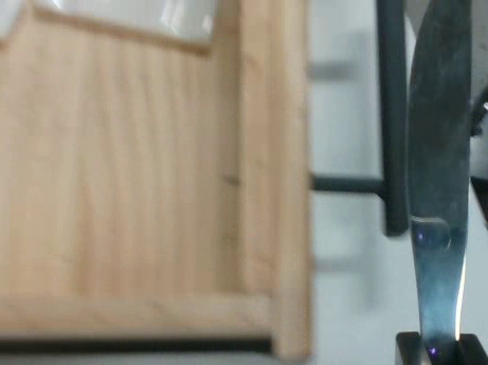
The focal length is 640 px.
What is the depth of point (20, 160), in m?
0.375
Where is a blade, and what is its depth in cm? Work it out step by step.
Position in the image: (438, 140)
Edge pixels: (409, 193), (467, 193)
Span in pixels = 467 − 409 = 58 px
True span ≈ 1.6 cm
Distance = focal length × true span ÷ span in pixels = 640 × 1.6 ÷ 58 = 17.7 cm
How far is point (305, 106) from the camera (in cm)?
31.6
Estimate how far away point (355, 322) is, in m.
0.367
